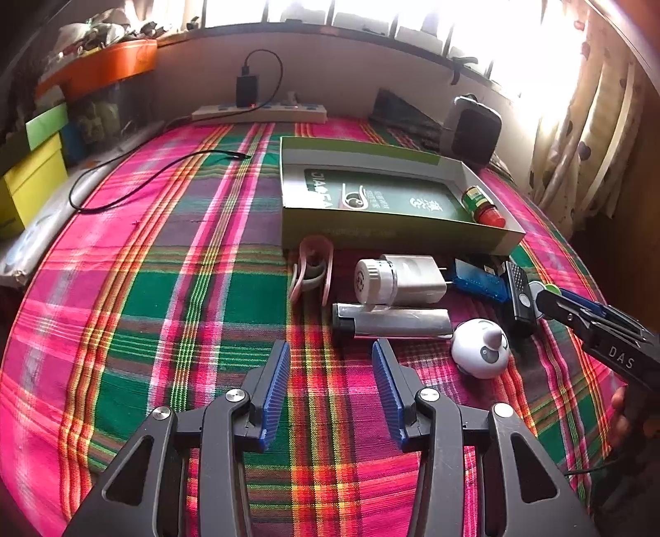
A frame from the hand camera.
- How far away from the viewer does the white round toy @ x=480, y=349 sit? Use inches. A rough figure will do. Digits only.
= 5
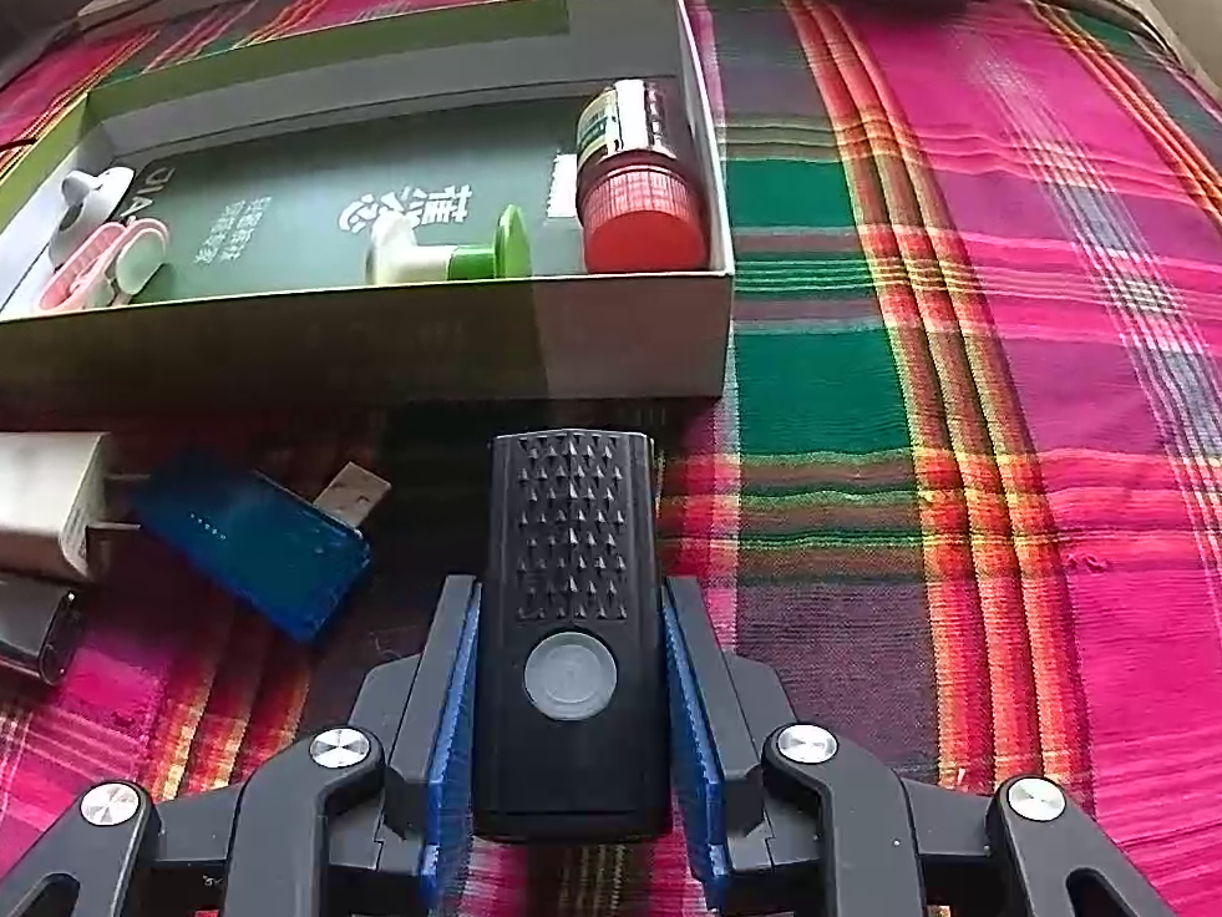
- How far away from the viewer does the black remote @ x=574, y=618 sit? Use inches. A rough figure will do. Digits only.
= 4
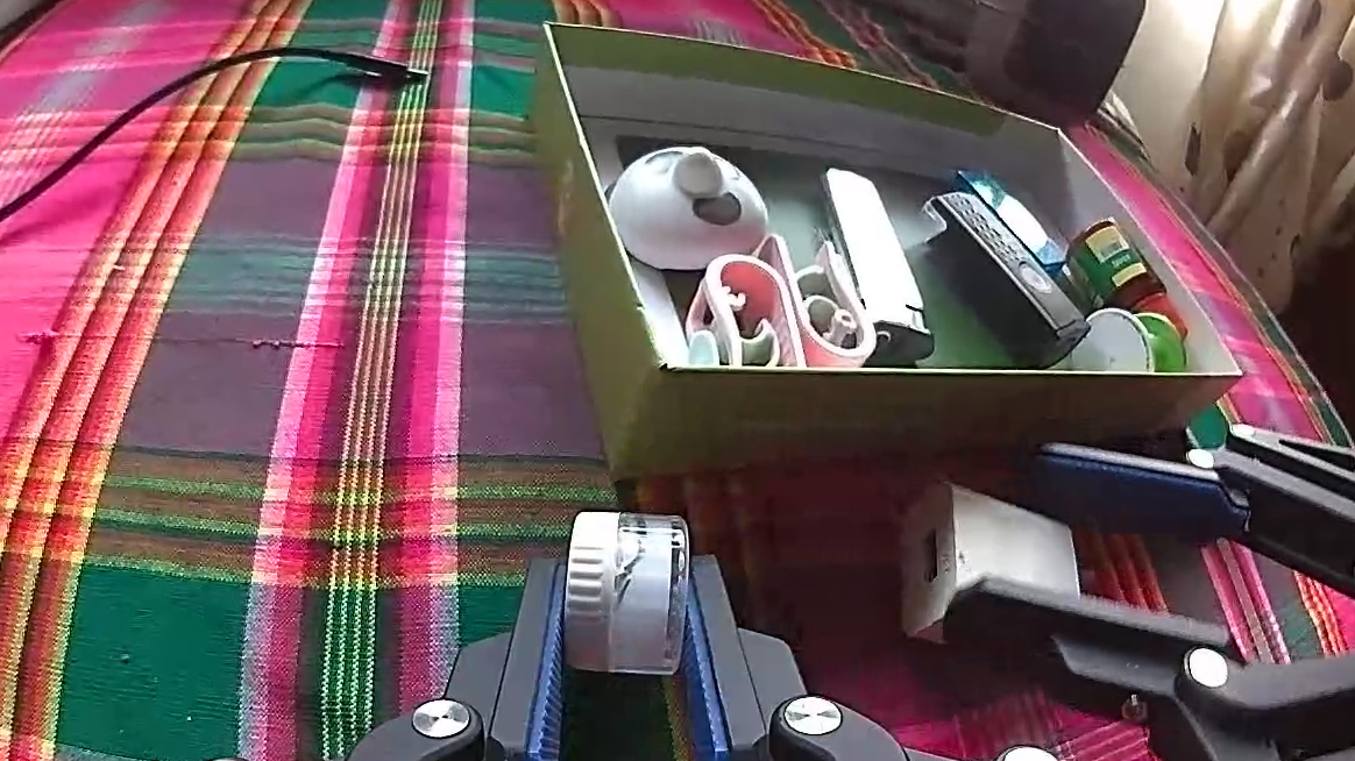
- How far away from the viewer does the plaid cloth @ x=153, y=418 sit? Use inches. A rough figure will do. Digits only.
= 5
